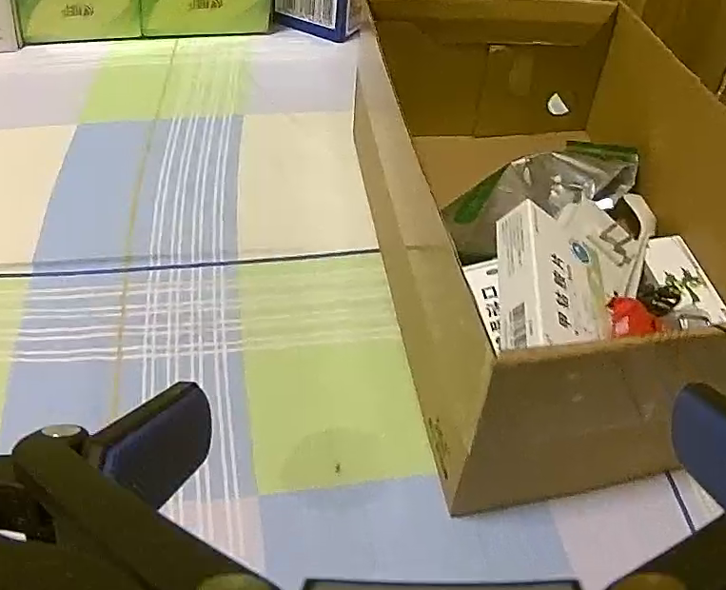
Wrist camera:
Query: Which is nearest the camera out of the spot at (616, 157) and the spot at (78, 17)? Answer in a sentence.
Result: That's the spot at (616, 157).
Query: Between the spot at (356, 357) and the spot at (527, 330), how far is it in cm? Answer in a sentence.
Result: I'd say 12 cm.
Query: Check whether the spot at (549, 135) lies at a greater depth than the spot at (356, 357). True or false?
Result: True
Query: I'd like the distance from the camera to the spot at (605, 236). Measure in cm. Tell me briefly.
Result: Around 41 cm.
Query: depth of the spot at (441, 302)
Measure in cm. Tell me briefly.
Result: Roughly 31 cm.
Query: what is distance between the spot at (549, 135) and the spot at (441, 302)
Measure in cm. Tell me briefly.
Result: Around 31 cm.
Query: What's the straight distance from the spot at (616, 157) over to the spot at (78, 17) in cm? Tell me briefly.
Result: Around 50 cm, point to point.
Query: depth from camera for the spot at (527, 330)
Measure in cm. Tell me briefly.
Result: Depth: 31 cm.
